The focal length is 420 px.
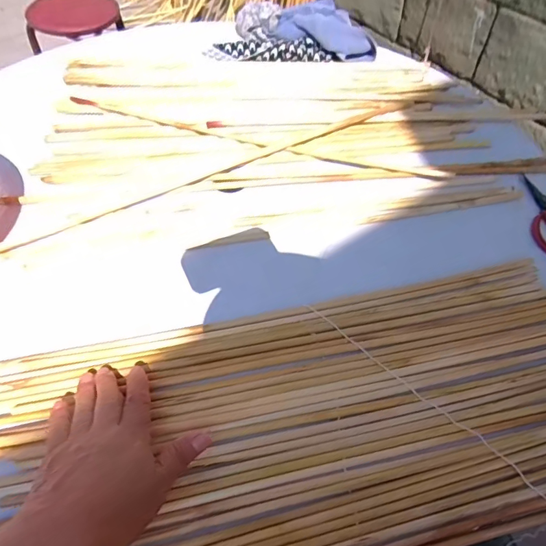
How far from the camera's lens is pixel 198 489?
31.6 cm

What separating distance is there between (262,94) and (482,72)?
953 millimetres

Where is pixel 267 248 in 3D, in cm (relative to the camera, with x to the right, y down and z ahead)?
(-0.4, -2.4, 49.0)

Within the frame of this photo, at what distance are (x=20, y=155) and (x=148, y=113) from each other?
16.8 cm

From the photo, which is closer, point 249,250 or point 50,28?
point 249,250

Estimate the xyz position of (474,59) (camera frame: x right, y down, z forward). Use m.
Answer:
(0.603, -0.622, 1.318)

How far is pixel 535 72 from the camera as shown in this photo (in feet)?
3.918

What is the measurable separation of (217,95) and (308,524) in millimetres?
587

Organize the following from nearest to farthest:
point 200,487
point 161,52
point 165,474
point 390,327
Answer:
point 165,474 → point 200,487 → point 390,327 → point 161,52

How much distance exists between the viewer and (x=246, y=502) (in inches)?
12.23

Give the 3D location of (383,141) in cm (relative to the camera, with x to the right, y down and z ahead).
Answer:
(15.3, -17.5, 59.9)

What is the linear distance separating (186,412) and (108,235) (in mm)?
233

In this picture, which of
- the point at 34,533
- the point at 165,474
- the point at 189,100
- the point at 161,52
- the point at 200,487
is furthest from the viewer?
the point at 161,52

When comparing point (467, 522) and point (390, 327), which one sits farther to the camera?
point (390, 327)

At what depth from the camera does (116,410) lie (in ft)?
1.022

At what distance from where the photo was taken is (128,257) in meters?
0.475

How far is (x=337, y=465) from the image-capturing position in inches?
12.73

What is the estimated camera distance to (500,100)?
1310 millimetres

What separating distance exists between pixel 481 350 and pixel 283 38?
57.2 cm

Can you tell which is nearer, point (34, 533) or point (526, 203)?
point (34, 533)

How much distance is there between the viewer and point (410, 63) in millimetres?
726

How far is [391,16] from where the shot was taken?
148.1 cm

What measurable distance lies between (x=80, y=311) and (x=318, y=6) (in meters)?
0.597
